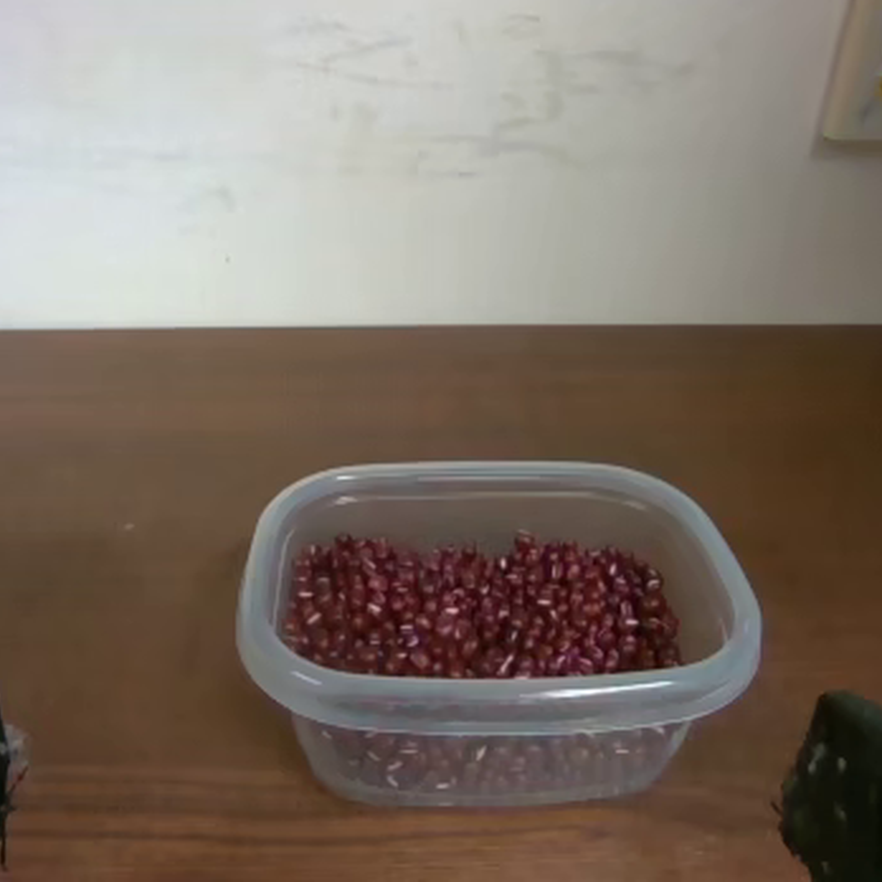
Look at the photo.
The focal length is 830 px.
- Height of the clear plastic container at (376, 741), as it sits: 7.5 centimetres.
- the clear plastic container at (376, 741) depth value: 24.2 centimetres.
